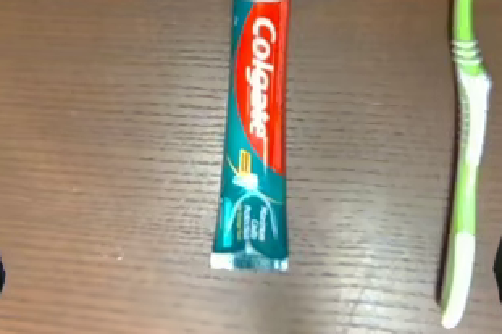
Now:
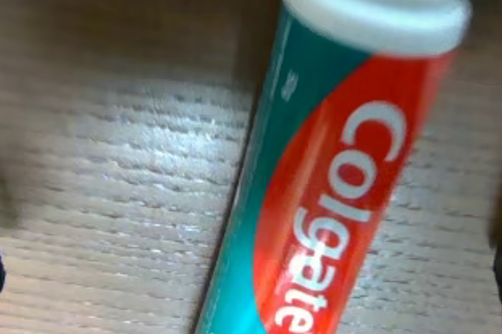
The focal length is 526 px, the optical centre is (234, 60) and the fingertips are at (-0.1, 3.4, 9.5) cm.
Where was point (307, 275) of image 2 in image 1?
[256, 101]
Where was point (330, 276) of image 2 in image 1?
[266, 100]
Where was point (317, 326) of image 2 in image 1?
[268, 133]
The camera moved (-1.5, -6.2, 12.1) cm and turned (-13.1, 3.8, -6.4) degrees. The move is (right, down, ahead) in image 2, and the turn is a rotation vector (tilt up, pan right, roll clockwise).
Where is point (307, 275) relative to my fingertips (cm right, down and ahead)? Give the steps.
Match in image 1: (256, 101)
Lens distortion: small
Without the rotation = (256, 101) rotated by (13.1, -3.8, 6.4) degrees = (223, -19)
Disparity in y = -19 - 275 = -294 px
Pixels from centre = -19 - 60 = -79 px
Depth = (focal length * move down - pixels from centre * move ahead) / disparity = (526 * (-6.2) - (-79) * 12.1) / (-294) = (-3261.2 - (-955.9)) / (-294) = -2305.3 / (-294) = 7.8 cm
Right of the camera = (x - centre x) * depth / focal length = (307 - 234) * 7.8 / 526 = 1.1 cm
Down from the camera = (y - centre y) * depth / focal length = (275 - 60) * 7.8 / 526 = 3.2 cm
Offset = (right, down, depth) - fingertips = (1.1, 3.2, 7.8) - (-0.1, 3.4, 9.5) = (1.2, -0.2, -1.7) cm
If I closed now, would that point be between the fingertips? yes
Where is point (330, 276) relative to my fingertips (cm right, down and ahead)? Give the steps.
Match in image 1: (266, 100)
Lens distortion: small
Without the rotation = (266, 100) rotated by (13.1, -3.8, 6.4) degrees = (233, -19)
Disparity in y = -19 - 276 = -295 px
Pixels from centre = -19 - 60 = -79 px
Depth = (focal length * move down - pixels from centre * move ahead) / disparity = (526 * (-6.2) - (-79) * 12.1) / (-295) = (-3261.2 - (-955.9)) / (-295) = -2305.3 / (-295) = 7.8 cm
Right of the camera = (x - centre x) * depth / focal length = (330 - 234) * 7.8 / 526 = 1.4 cm
Down from the camera = (y - centre y) * depth / focal length = (276 - 60) * 7.8 / 526 = 3.2 cm
Offset = (right, down, depth) - fingertips = (1.4, 3.2, 7.8) - (-0.1, 3.4, 9.5) = (1.5, -0.2, -1.7) cm
If I closed now, would that point be between the fingertips? yes
